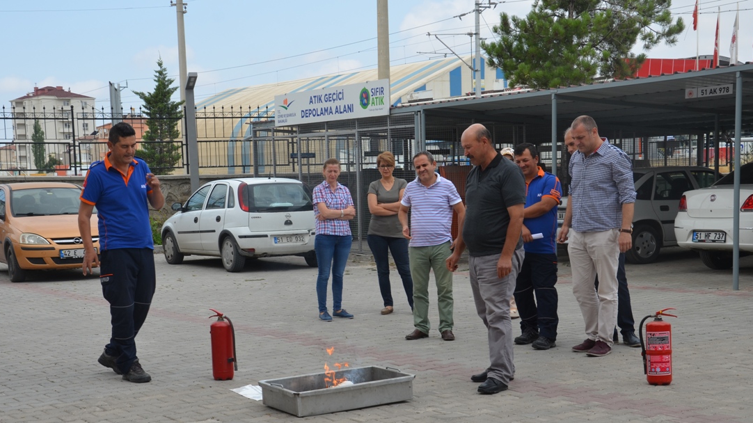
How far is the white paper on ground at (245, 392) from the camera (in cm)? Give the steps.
Edge pixels: (230, 389), (262, 392)
Physical span ≈ 23.3 cm
Span in pixels = sqrt((262 - 230)^2 + (392 - 389)^2) = 32 px
Focal length ≈ 930 px
Distance from the camera = focal length * physical span / span in pixels = 930 * 23.3 / 32 = 677.2 cm
